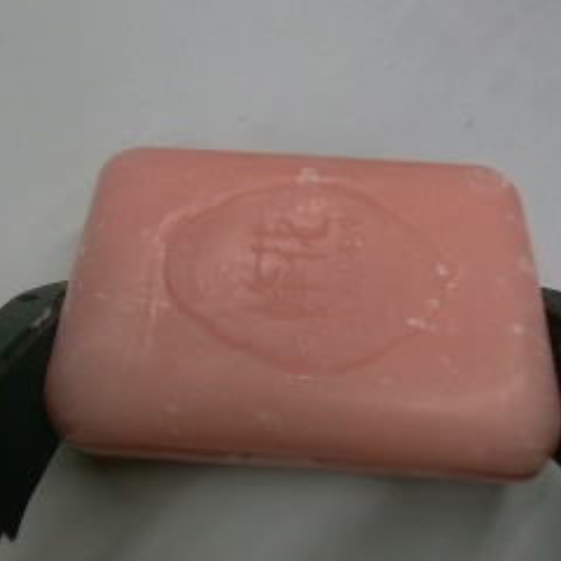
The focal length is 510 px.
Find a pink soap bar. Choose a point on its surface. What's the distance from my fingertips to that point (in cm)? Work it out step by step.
Where the fingertips would meet: at (286, 314), depth ≈ 11.4 cm
Pink soap bar: at (302, 321), depth ≈ 7.1 cm
Forward = object depth − fingertip depth = 7.1 − 11.4 = -4.3 cm
Right of the fingertips ≈ -0.1 cm
Down from the fingertips ≈ -0.2 cm
Straight-line distance = √(forward² + right² + down²) = √((-4.3)² + (-0.1)² + (-0.2)²) = 4.3 cm
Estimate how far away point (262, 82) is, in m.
0.135
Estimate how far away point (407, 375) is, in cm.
6.7
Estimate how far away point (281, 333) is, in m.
0.070
